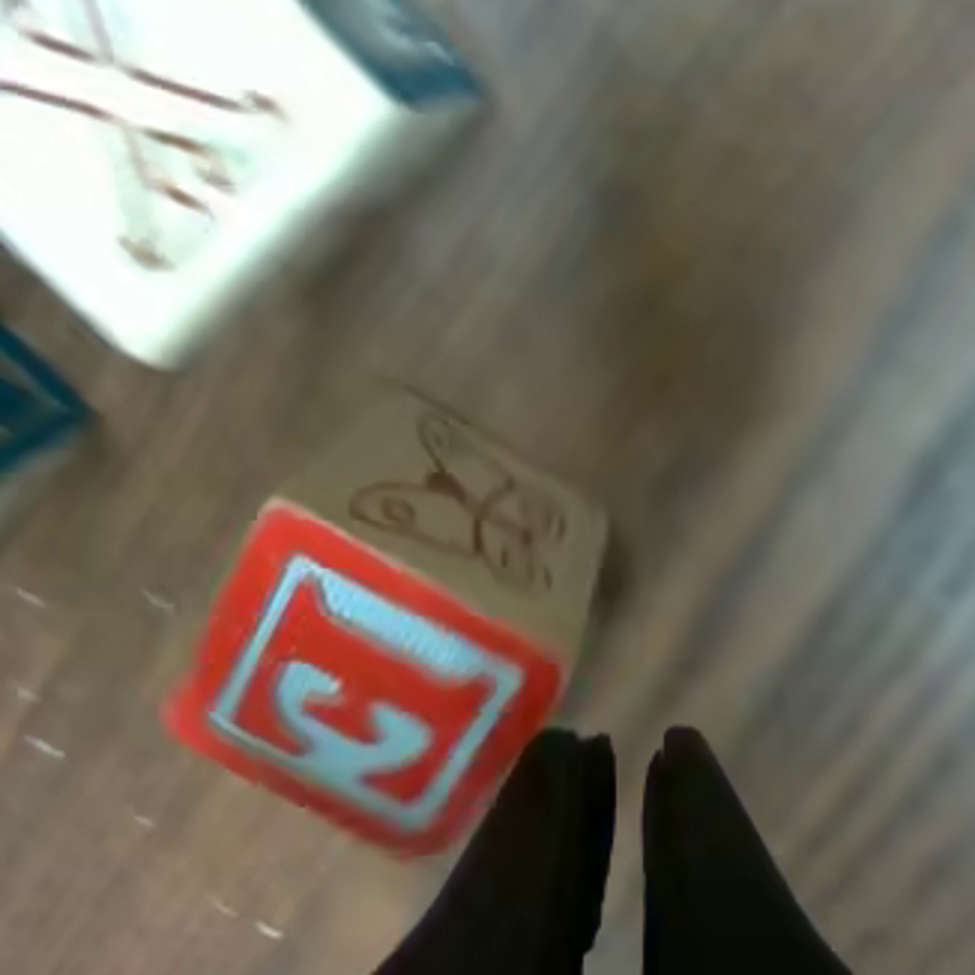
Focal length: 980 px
Which way does the animal-drawing cube at (x=396, y=629) slide in the picture if it's pulled away from the white cube at (x=162, y=79), right or left?
Answer:
Right
Viewed from the camera, which direction does the animal-drawing cube at (x=396, y=629) move if it trades places with the white cube at (x=162, y=79): left or right?
Answer:
Left
Reading the image line by line, starting at the top like a page of text, which of the white cube at (x=162, y=79) or the animal-drawing cube at (x=396, y=629) comes later?
Answer:
The animal-drawing cube
